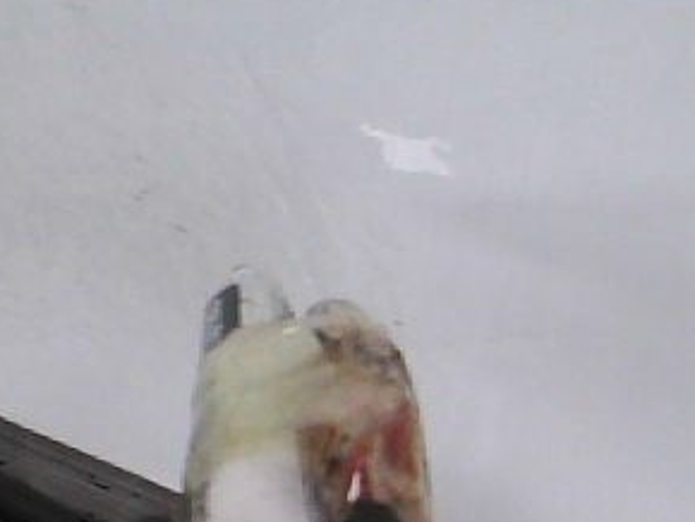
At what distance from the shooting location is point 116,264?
0.353 m

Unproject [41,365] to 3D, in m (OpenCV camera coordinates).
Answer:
(-0.100, 0.034, 0.376)

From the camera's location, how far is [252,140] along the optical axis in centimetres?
31.8

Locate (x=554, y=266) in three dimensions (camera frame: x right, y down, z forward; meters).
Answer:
(0.047, 0.001, 0.271)

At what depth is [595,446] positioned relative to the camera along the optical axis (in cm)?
26.9

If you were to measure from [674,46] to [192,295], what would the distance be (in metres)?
0.150

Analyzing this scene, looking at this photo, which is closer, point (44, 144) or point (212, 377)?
point (212, 377)

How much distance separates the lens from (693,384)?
0.256 metres

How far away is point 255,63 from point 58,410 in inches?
5.34

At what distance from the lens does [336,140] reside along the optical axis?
0.302 meters

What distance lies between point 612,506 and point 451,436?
0.138ft

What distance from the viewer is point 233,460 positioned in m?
0.115

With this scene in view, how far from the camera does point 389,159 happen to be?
0.294 meters

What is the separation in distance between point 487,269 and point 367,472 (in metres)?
0.160

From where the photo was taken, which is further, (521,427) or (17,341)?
(17,341)

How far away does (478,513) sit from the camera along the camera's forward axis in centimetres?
28.9

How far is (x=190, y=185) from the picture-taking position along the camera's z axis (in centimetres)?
33.3

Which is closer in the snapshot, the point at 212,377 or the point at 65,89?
the point at 212,377

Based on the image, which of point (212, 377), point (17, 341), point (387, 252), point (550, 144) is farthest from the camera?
point (17, 341)

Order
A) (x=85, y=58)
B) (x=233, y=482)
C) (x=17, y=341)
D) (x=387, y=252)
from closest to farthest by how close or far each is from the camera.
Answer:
(x=233, y=482) → (x=387, y=252) → (x=85, y=58) → (x=17, y=341)

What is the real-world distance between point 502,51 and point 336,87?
0.047 meters

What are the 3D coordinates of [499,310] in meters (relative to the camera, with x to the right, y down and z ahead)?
(0.036, 0.012, 0.280)
